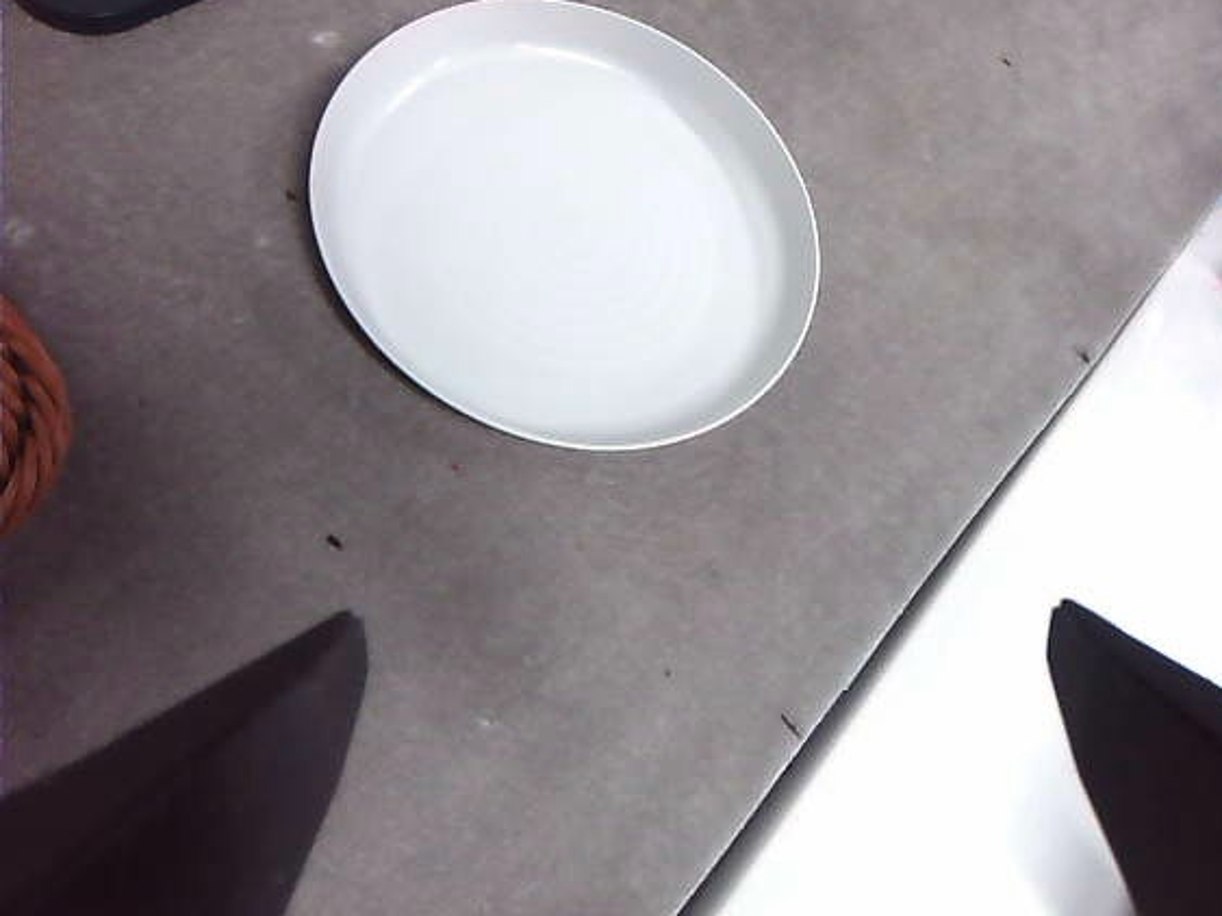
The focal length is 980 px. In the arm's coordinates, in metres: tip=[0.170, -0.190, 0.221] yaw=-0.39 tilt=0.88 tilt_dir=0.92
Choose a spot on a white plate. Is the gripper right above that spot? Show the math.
White plate: at (561, 220)
Spot straight below the gripper: (513, 800)
Offset right in the image ≈ -0.002 m
Offset up in the image ≈ 0.199 m
Image right, in the arm's axes = (cos(yaw), sin(yaw)) = (cos(-0.39), sin(-0.39)) = (0.925, -0.380)
Image up, in the arm's axes = (-sin(yaw), cos(yaw)) = (0.380, 0.925)
Move = offset right * image right + offset up * image up = -0.002 * (0.925, -0.380) + 0.199 * (0.380, 0.925) = (0.074, 0.185) m
Target = tip + move = (0.170, -0.190) + (0.074, 0.185) = (0.244, -0.005) m
Length of the move = sqrt(0.074^2 + 0.185^2) = 0.199 m
Lined up (within 0.02 m)? 0.199 >= 0.02, so no
